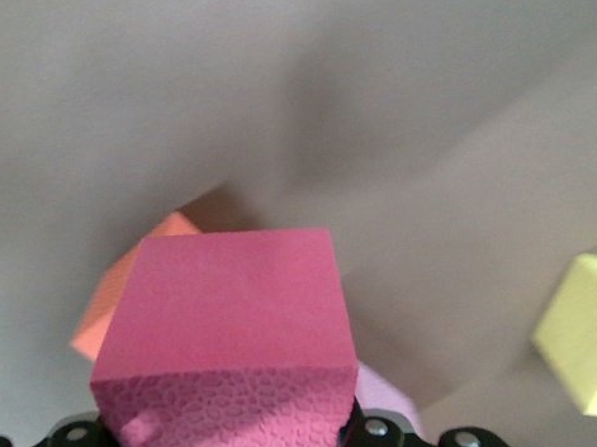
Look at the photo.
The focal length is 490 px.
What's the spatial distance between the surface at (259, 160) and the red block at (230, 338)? approx. 14.8 centimetres
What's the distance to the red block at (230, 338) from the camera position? approx. 11.6 centimetres
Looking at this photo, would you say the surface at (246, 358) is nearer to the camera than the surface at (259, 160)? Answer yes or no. yes
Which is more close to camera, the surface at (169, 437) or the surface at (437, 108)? the surface at (169, 437)
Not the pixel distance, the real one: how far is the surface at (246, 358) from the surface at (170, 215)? approx. 16.7 centimetres
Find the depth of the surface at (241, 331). approx. 11.8 centimetres
